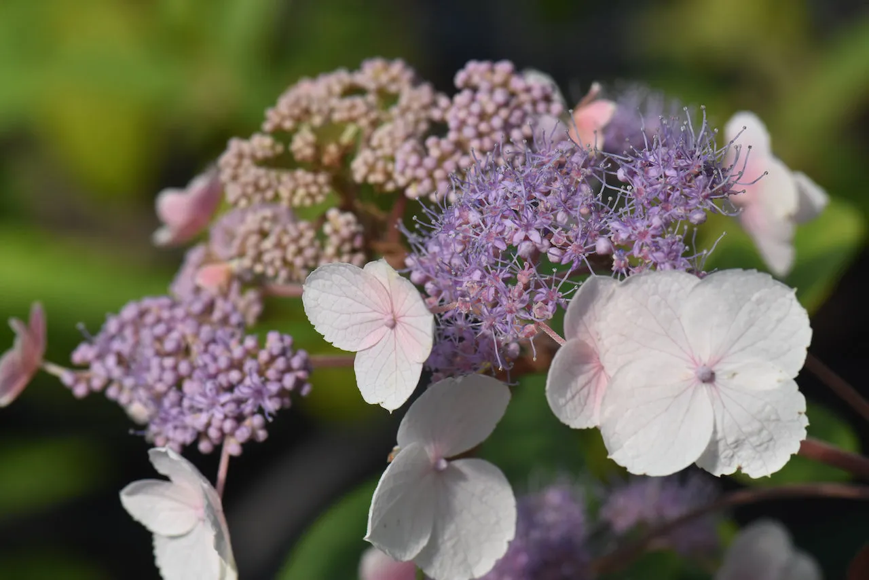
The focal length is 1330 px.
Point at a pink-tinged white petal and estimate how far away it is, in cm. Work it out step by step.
Position in the image: (765, 193)
Opposite edges: (744, 111), (784, 275)
Size in pixels = √((784 − 744)² + (275 − 111)²) = 169 px
True size ≈ 2.9 cm
Depth = focal length × true size / size in pixels = 1330 × 2.9 / 169 = 22.8 cm
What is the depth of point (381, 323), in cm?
18.4
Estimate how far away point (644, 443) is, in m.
0.175
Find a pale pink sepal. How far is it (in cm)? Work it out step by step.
Position in the image: (187, 208)
Opposite edges: (155, 244), (218, 174)
Size in pixels = √((218 − 155)² + (244 − 174)²) = 94 px
True size ≈ 1.7 cm
Depth = focal length × true size / size in pixels = 1330 × 1.7 / 94 = 24.1 cm
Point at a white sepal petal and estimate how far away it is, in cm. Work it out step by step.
Position in the image: (373, 326)
Opposite edges: (331, 263), (415, 387)
Size in pixels = √((415 − 331)² + (387 − 263)²) = 150 px
True size ≈ 2.0 cm
Depth = focal length × true size / size in pixels = 1330 × 2.0 / 150 = 17.7 cm
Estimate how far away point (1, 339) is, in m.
0.331
